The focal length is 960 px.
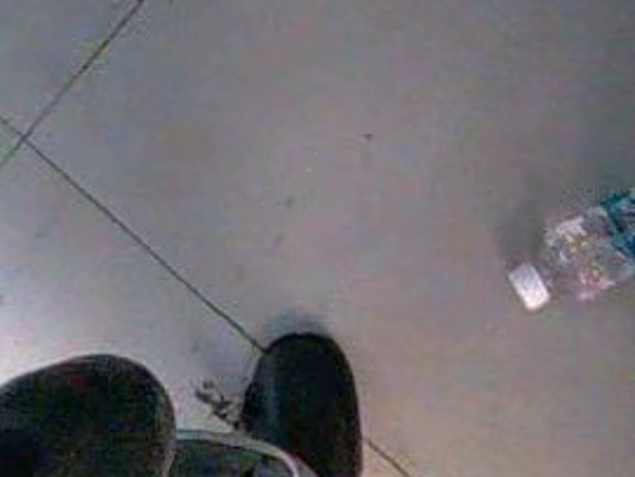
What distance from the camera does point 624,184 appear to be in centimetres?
62.6

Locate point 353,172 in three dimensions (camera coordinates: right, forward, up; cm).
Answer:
(2.6, 64.4, 4.4)

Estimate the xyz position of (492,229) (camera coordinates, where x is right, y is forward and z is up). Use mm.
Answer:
(117, 626, 6)

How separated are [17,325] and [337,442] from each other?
0.232 metres

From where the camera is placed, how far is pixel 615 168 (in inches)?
24.65

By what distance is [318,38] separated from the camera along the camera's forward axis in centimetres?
65.2

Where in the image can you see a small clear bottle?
(612, 233)

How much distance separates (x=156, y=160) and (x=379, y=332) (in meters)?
0.192

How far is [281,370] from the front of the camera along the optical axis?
65.2 cm

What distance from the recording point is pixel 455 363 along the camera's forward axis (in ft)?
2.056

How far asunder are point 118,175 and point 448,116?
227 millimetres

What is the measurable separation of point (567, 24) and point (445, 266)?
182 mm

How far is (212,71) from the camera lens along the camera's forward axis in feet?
2.168

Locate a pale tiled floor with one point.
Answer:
(245, 43)

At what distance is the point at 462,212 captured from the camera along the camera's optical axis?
63.0 cm

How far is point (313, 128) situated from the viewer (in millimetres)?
650
